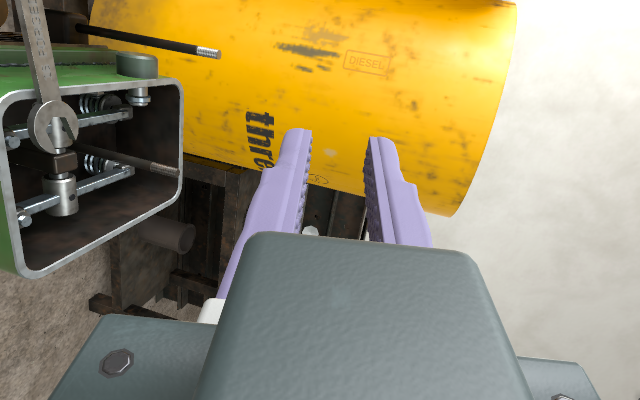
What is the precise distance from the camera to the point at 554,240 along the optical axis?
2434mm

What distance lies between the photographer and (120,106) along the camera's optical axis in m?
0.352

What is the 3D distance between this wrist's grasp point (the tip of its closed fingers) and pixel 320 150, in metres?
0.658

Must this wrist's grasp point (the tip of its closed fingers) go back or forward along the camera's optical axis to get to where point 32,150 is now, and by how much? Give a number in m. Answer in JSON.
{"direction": "forward", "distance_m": 0.129}

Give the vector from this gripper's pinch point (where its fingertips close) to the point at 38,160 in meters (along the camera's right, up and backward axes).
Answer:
(-0.225, 0.009, -0.128)

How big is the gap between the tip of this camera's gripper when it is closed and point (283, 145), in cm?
2.9

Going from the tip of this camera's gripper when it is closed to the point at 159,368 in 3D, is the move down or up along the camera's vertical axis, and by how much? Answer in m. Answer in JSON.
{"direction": "down", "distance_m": 0.046}

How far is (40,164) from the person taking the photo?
296mm

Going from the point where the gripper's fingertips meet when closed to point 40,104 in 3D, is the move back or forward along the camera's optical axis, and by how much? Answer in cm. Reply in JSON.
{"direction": "forward", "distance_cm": 7.0}

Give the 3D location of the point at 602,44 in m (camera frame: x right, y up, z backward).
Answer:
(1.510, 0.831, -2.044)

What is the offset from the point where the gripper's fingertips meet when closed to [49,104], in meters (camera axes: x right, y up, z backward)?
(-0.178, 0.038, -0.073)

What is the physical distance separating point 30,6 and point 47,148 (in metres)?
0.083

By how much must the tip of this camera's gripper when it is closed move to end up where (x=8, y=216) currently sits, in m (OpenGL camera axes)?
(-0.202, -0.032, -0.071)

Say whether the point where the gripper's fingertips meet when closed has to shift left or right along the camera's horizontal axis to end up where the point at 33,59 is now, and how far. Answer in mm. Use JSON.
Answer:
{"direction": "left", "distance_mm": 176}

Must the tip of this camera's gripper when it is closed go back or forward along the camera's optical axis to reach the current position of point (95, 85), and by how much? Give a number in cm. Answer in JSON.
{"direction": "forward", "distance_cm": 11.0}

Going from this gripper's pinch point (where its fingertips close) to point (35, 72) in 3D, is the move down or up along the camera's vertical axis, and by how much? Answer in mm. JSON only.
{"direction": "up", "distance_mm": 54}

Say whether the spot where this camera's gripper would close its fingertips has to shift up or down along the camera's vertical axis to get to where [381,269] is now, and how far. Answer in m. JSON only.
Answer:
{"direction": "down", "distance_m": 0.030}

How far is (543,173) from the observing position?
232.4cm
